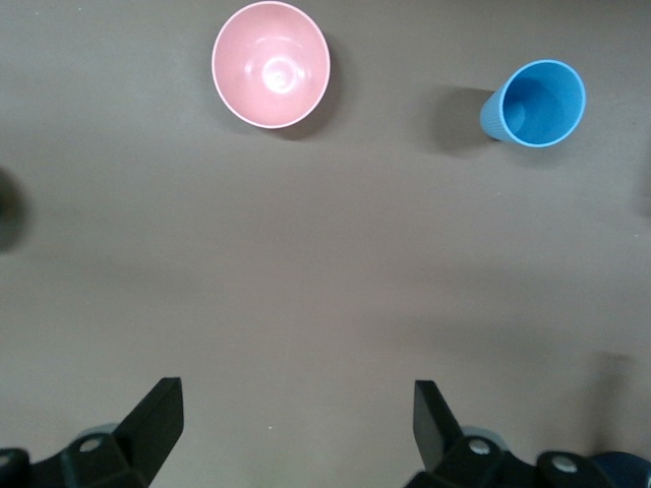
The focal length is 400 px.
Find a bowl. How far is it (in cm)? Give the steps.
Position in the image: (270, 53)
Endpoints: (227, 20), (313, 107)
Size in the image = √((313 − 227)² + (107 − 20)²) = 122 px
Real size ≈ 13.3 cm
Depth = focal length × real size / size in the image = 400 × 13.3 / 122 = 43.6 cm
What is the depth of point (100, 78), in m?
0.511
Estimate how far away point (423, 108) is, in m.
0.494
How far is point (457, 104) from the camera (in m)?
0.491
